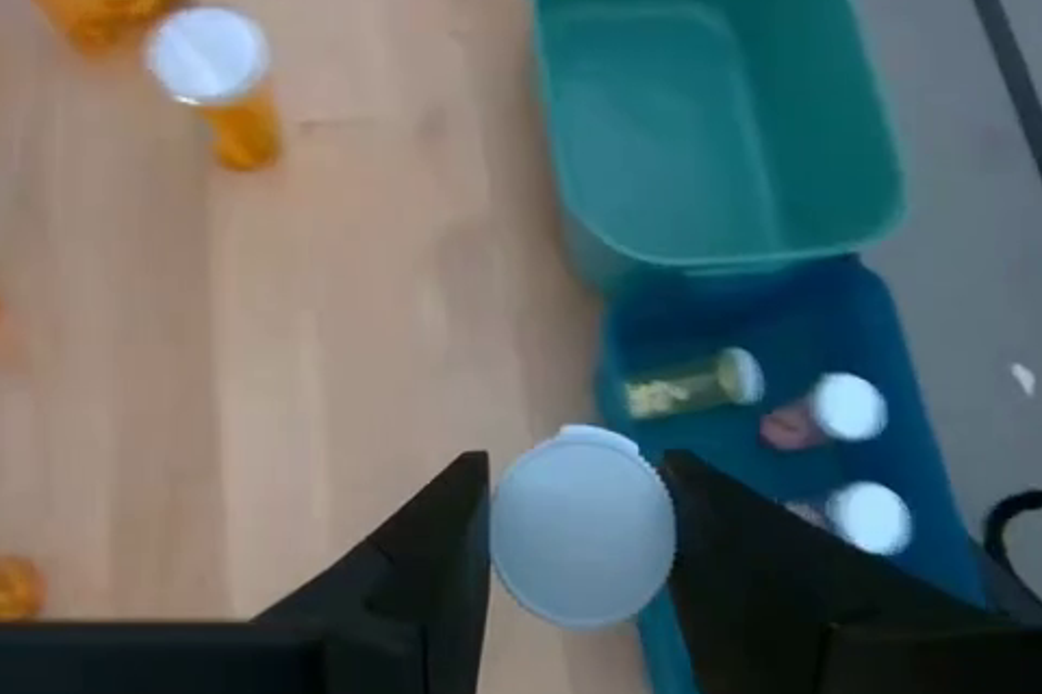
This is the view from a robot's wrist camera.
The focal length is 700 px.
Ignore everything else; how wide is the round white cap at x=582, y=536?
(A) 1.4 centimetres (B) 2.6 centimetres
(B) 2.6 centimetres
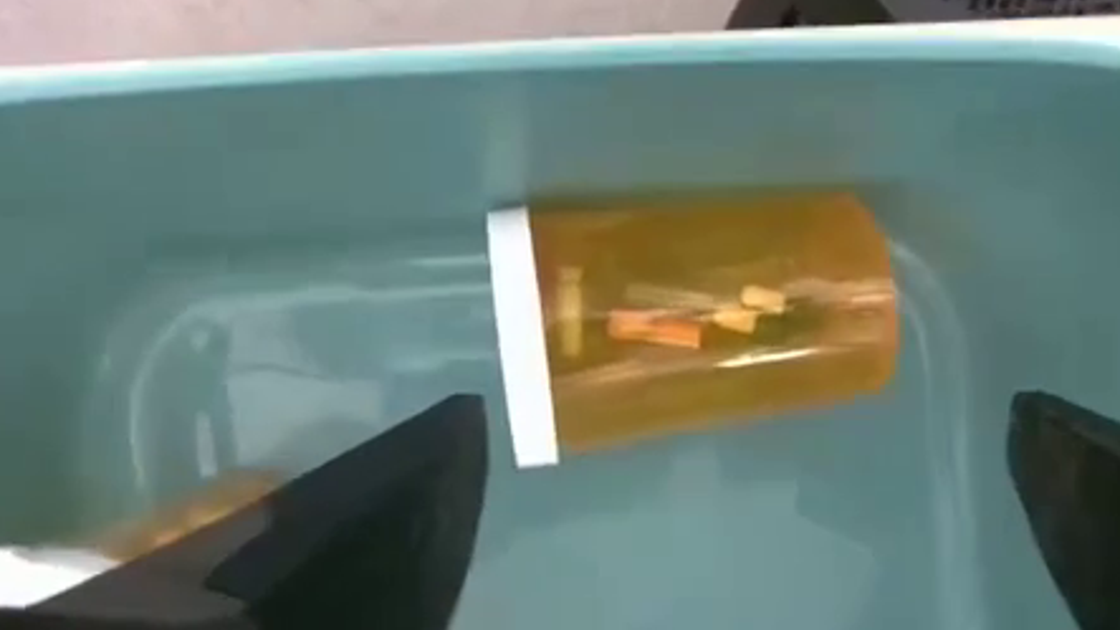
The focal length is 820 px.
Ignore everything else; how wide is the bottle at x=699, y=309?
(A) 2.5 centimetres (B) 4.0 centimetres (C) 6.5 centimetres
(B) 4.0 centimetres
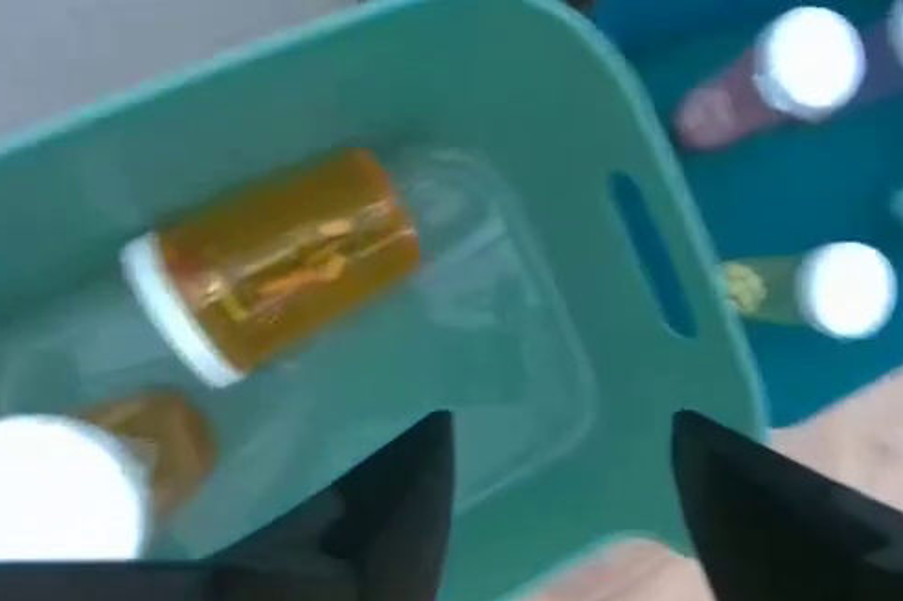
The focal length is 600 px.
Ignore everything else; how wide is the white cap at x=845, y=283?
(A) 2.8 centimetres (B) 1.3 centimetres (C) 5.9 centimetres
(A) 2.8 centimetres
